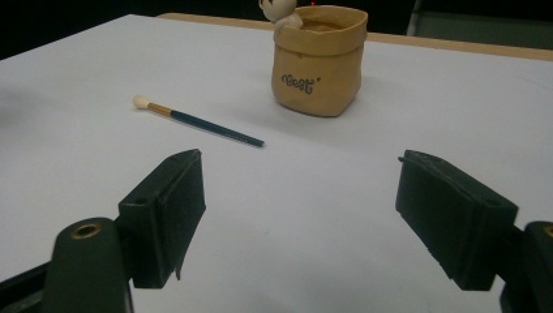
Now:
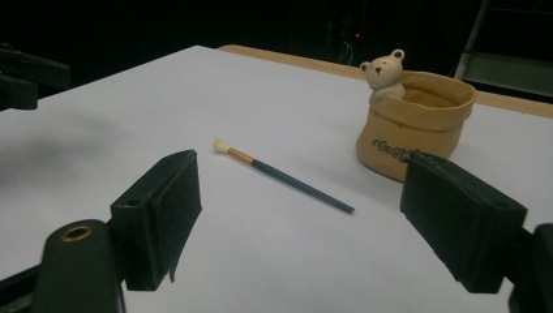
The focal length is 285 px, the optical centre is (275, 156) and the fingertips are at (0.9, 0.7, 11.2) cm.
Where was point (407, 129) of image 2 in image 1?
[306, 58]
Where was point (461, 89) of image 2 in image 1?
[358, 17]
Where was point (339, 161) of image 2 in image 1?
[258, 104]
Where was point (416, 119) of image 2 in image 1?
[312, 46]
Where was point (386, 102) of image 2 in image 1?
[284, 33]
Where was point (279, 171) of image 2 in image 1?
[196, 118]
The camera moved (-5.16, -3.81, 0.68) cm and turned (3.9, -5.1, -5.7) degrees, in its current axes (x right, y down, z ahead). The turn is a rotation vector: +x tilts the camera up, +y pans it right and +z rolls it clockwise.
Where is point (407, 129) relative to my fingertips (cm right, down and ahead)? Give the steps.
In image 1: (306, 58)
Lens distortion: small
Without the rotation = (306, 58) rotated by (-3.9, 5.1, 5.7) degrees = (340, 83)
Disparity in x = 340 - 407 = -67 px
Pixels from centre = 340 - 275 = 65 px
Depth = (focal length * move right - pixels from centre * move ahead) / disparity = (285 * (-5.16) - 65 * 0.68) / (-67) = (-1470.6 - 44.2) / (-67) = -1514.8 / (-67) = 22.6 cm
Right of the camera = (x - centre x) * depth / focal length = (407 - 275) * 22.6 / 285 = 10.5 cm
Down from the camera = (y - centre y) * depth / focal length = (129 - 156) * 22.6 / 285 = -2.1 cm
Offset = (right, down, depth) - fingertips = (10.5, -2.1, 22.6) - (0.9, 0.7, 11.2) = (9.6, -2.8, 11.4) cm
Would the fingertips close on that exact spot? no
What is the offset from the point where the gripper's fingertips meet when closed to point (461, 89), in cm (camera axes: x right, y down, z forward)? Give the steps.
In image 1: (358, 17)
Lens distortion: small
Without the rotation = (358, 17) rotated by (-3.9, 5.1, 5.7) degrees = (396, 46)
Disparity in x = 396 - 461 = -65 px
Pixels from centre = 396 - 275 = 121 px
Depth = (focal length * move right - pixels from centre * move ahead) / disparity = (285 * (-5.16) - 121 * 0.68) / (-65) = (-1470.6 - 82.28) / (-65) = -1552.88 / (-65) = 23.9 cm
Right of the camera = (x - centre x) * depth / focal length = (461 - 275) * 23.9 / 285 = 15.6 cm
Down from the camera = (y - centre y) * depth / focal length = (89 - 156) * 23.9 / 285 = -5.6 cm
Offset = (right, down, depth) - fingertips = (15.6, -5.6, 23.9) - (0.9, 0.7, 11.2) = (14.7, -6.3, 12.7) cm
Would the fingertips close on that exact spot? no
